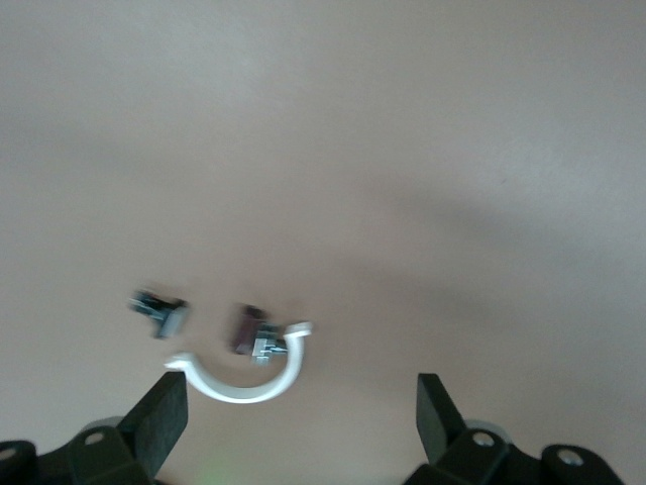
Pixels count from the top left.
(1) Identify whichever of the point at (587, 223) and the point at (500, 458) lies farther from the camera. Answer in a sentence.
Solution: For the point at (587, 223) versus the point at (500, 458), the deeper object is the point at (587, 223).
(2) Taking depth into account, what's the distance between the point at (356, 169) and the point at (454, 49)? Answer in a sentence.
Solution: The direct distance between the point at (356, 169) and the point at (454, 49) works out to 167 mm.
(3) depth of the point at (356, 169)
Answer in a sentence.
Solution: From the lens, the point at (356, 169) is about 466 mm away.
